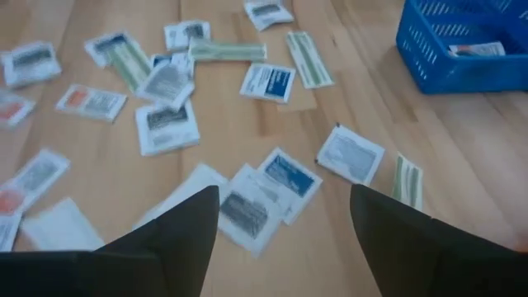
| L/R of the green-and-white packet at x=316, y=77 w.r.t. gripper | right |
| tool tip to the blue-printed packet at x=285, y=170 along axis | 11 centimetres |
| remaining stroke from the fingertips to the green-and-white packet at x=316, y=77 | 20 centimetres |
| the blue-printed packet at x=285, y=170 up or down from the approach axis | down |
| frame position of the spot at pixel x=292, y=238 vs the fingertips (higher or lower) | lower |
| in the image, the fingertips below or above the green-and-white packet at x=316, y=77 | below |
